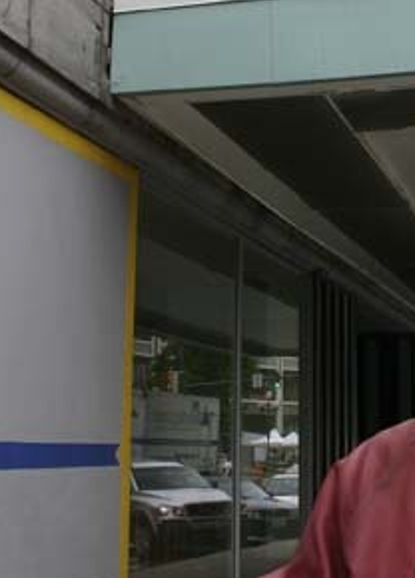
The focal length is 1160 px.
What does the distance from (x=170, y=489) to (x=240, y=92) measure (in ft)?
8.89

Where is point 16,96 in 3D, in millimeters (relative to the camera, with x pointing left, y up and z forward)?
(844, 854, 5170)

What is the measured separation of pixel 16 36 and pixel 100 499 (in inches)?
90.8

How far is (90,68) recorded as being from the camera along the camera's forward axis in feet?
18.7

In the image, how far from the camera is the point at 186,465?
7.53 meters

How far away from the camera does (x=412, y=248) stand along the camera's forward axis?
10.3 m

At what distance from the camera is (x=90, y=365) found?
576cm

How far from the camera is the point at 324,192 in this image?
804 centimetres

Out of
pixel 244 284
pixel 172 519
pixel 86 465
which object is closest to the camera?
pixel 86 465

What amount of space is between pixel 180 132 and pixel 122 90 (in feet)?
2.65

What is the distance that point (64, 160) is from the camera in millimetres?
5564

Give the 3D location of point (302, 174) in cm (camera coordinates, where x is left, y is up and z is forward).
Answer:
(-62, 75, 755)

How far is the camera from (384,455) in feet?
7.45

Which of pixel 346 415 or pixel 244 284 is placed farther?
pixel 346 415

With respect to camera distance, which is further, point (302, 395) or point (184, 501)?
point (302, 395)

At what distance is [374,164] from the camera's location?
24.1 feet

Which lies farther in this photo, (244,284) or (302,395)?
(302,395)

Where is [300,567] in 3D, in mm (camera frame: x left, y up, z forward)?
(-176, -519, 2238)

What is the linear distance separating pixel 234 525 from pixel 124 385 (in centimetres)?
278

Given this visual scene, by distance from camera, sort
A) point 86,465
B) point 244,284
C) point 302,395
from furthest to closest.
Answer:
point 302,395, point 244,284, point 86,465

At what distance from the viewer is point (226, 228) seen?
8.25 m

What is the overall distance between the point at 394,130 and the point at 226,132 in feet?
3.18

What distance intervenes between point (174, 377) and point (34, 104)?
2506mm
